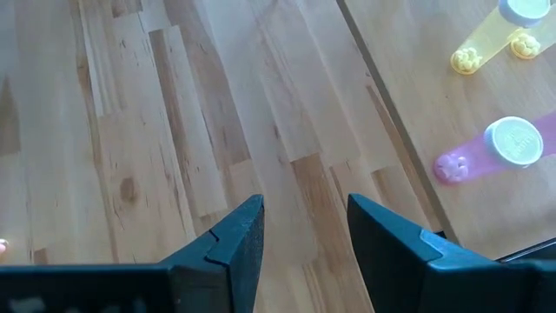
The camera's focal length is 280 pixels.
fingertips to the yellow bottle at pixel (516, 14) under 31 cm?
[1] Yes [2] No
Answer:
1
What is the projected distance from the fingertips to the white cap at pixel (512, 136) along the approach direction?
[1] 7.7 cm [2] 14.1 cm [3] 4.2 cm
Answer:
3
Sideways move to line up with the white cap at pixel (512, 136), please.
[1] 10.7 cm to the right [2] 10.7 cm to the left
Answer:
1
